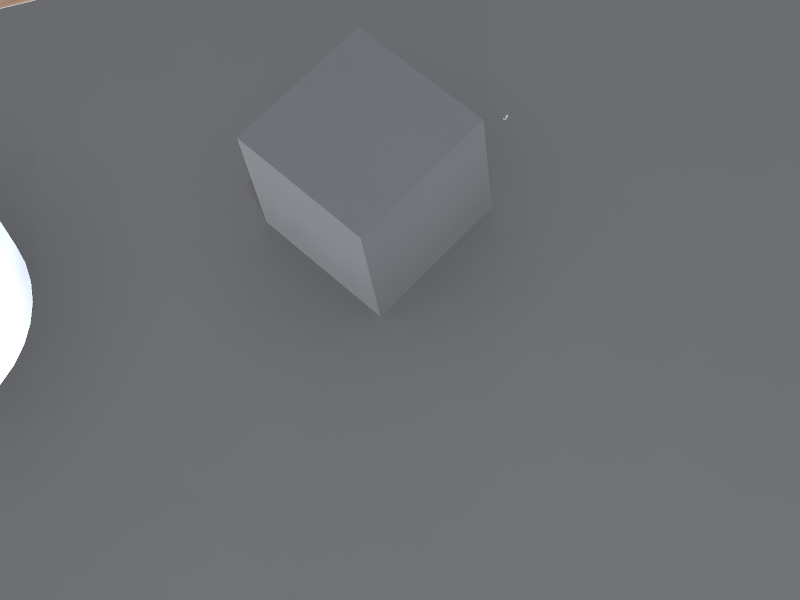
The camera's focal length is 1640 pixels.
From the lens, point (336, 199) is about 41.7 centimetres away.
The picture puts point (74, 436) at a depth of 44.5 centimetres.
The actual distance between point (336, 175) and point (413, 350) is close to 5.6 centimetres.
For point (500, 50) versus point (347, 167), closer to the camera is point (347, 167).
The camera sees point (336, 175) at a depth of 42.0 centimetres.
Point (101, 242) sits 47.1 centimetres from the camera.
